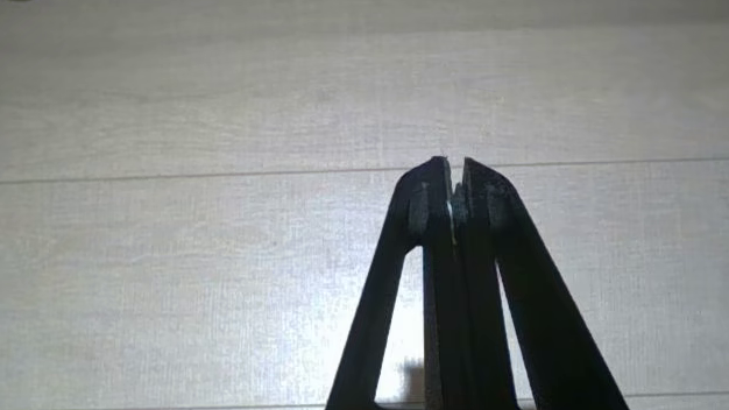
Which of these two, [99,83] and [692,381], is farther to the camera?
[99,83]

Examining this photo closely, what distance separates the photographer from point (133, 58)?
2.252ft

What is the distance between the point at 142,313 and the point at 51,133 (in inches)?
7.23

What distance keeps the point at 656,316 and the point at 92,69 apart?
0.53 meters

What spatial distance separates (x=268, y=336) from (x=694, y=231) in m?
0.37

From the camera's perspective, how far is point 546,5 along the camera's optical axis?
0.68 m

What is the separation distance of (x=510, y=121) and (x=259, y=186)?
22.5 centimetres

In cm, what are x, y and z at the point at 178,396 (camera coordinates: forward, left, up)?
(61.7, 15.1, -15.6)

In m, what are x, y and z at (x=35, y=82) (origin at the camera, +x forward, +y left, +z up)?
(0.686, 0.294, 0.110)

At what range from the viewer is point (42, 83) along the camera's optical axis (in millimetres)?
686

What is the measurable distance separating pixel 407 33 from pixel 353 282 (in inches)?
8.95

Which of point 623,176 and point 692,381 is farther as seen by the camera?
point 623,176

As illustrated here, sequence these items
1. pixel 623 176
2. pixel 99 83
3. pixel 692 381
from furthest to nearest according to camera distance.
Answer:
pixel 99 83 > pixel 623 176 > pixel 692 381

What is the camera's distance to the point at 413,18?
681 millimetres

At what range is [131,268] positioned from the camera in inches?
25.33

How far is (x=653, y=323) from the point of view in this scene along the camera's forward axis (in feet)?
2.01

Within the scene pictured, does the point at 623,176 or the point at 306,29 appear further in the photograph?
the point at 306,29

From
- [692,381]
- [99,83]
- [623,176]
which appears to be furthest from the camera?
[99,83]

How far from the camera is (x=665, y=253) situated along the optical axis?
0.62 metres

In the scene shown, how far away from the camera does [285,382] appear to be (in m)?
0.61

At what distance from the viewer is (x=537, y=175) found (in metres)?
0.65

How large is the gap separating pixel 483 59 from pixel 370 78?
101 millimetres

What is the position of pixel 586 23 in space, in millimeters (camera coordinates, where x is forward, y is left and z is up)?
(671, -198, 161)
